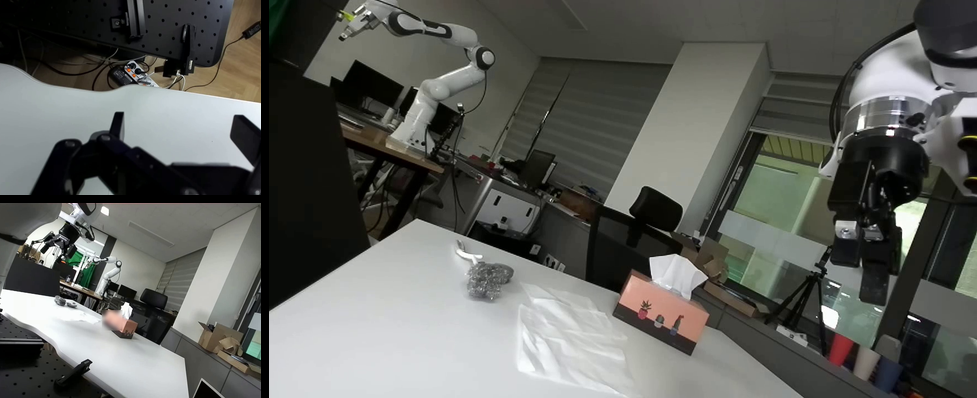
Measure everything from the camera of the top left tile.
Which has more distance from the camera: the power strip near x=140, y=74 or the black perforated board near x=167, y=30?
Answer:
The power strip.
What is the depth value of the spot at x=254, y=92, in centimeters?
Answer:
139.4 cm.
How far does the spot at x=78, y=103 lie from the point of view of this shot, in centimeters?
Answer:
43.3 cm.
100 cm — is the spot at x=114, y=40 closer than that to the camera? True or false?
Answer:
True.
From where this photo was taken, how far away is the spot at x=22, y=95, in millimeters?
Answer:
415 mm.
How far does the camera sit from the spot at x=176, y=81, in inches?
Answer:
50.6 in.
